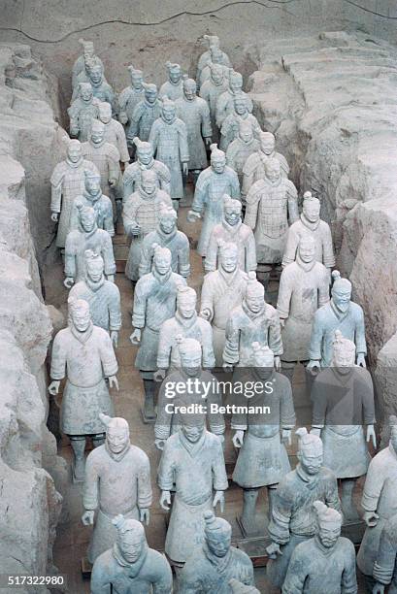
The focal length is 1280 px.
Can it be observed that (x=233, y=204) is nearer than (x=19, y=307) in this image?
No

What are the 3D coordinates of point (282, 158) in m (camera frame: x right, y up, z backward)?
(0.73, 1.19, -11.05)

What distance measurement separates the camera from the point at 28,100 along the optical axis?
40.1 feet

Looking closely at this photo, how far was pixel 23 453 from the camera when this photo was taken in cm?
714

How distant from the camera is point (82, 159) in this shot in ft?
35.2

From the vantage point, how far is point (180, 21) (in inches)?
598

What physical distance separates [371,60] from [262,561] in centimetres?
684

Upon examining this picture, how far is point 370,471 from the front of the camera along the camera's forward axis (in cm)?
738

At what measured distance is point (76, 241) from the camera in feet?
31.7

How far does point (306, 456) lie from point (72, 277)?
10.5 ft

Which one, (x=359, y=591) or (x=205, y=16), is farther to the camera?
(x=205, y=16)

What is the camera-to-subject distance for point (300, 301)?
30.3 feet

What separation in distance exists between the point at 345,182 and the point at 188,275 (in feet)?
5.14

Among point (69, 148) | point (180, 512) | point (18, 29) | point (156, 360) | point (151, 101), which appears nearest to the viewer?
point (180, 512)

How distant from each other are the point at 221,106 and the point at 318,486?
5988 millimetres

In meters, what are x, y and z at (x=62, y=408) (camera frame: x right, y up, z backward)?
(-0.89, -0.73, -8.42)

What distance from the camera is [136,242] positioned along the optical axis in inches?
407

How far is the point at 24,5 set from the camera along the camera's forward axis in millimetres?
14867

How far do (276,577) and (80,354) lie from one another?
1.93 m

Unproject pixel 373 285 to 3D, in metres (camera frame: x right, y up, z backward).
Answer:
(1.26, 0.08, -9.23)

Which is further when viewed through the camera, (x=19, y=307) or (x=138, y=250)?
(x=138, y=250)

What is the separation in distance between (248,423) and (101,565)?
1.67m

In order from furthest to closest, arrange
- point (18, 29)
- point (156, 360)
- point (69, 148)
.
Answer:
point (18, 29), point (69, 148), point (156, 360)
